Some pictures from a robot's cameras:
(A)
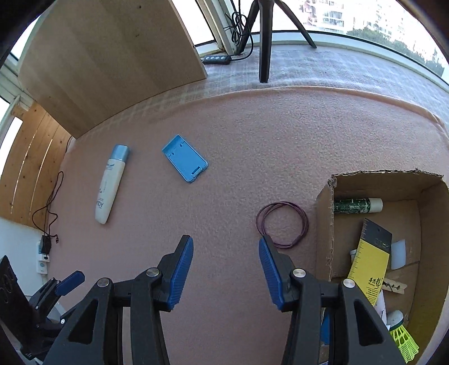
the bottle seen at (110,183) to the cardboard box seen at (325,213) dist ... 300 millimetres.
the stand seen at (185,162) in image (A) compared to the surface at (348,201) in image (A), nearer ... The surface at (348,201) in image (A).
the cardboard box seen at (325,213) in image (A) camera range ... 117 millimetres.
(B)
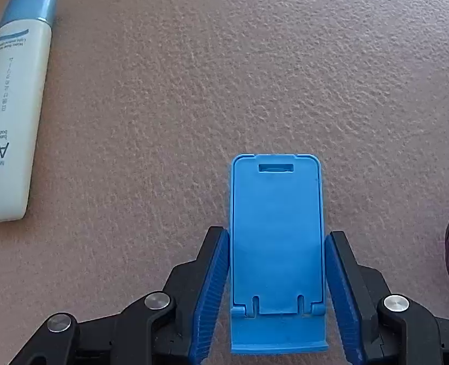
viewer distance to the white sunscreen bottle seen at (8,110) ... 144 millimetres.
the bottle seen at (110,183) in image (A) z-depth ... 245 millimetres.
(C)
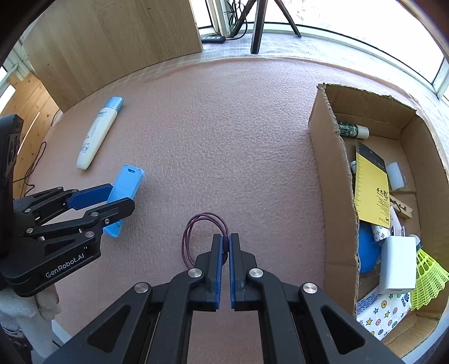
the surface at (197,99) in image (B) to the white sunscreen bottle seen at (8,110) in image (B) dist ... 102 millimetres.
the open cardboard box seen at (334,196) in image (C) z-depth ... 116 millimetres.
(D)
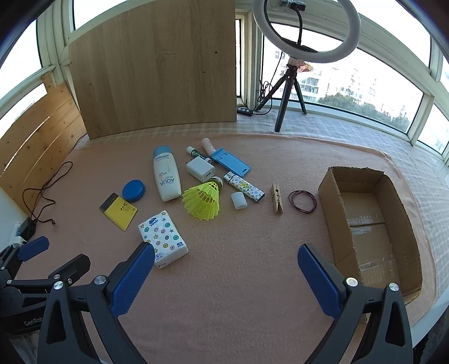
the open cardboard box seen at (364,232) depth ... 238 millimetres.
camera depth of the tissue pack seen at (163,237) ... 230 millimetres.
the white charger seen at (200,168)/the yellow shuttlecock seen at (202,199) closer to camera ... The yellow shuttlecock.
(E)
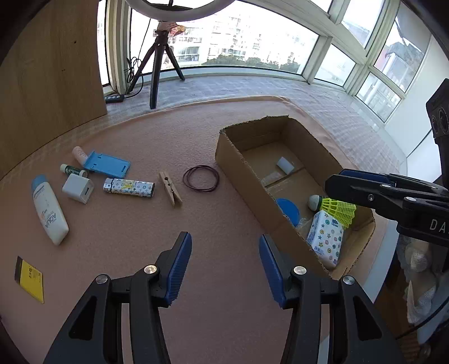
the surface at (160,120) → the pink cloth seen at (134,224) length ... 221 millimetres.
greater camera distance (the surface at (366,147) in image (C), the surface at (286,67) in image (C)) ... The surface at (286,67) in image (C).
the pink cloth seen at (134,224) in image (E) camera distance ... 201 millimetres.
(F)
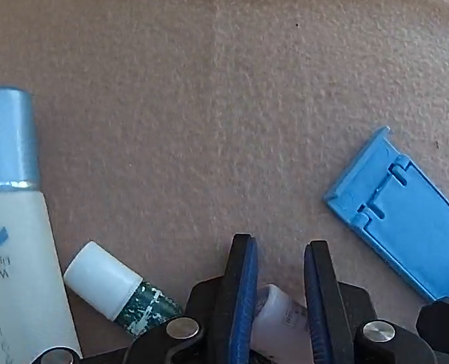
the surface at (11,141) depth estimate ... 96 millimetres.
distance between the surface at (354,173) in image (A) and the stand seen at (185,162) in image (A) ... 197 millimetres.
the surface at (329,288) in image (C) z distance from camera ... 109 millimetres.
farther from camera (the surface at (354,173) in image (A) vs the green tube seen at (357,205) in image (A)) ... The green tube seen at (357,205) in image (A).
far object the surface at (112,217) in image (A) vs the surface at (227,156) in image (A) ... The surface at (112,217) in image (A).
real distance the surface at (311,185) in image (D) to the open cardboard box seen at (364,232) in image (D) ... 147 millimetres.
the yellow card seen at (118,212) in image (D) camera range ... 290 millimetres.
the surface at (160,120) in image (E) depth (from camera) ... 316 millimetres.
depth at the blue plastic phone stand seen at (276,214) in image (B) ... 123 millimetres.
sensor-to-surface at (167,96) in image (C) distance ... 232 millimetres.
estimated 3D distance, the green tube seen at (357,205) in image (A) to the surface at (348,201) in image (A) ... 12 millimetres.
